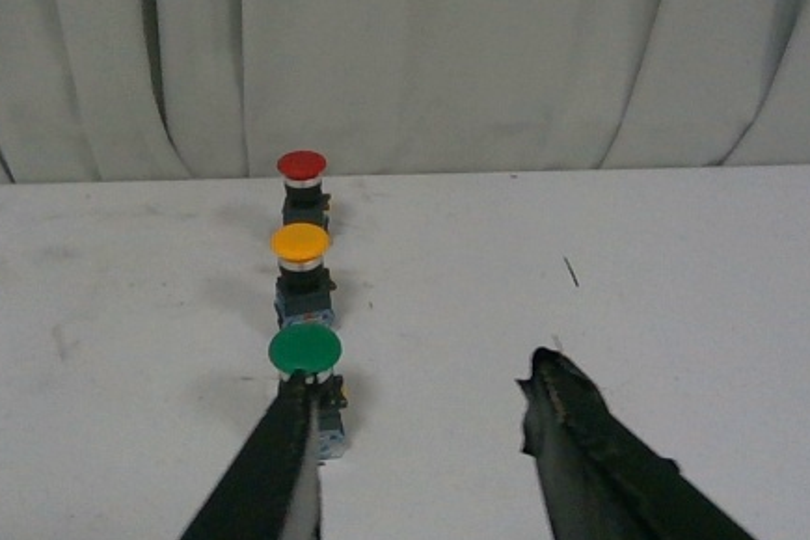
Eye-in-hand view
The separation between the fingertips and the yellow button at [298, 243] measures 37.3 cm.
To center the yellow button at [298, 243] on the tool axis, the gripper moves 2.9 cm left and 18.3 cm down.
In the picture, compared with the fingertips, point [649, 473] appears lower.
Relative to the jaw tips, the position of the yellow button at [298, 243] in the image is higher.
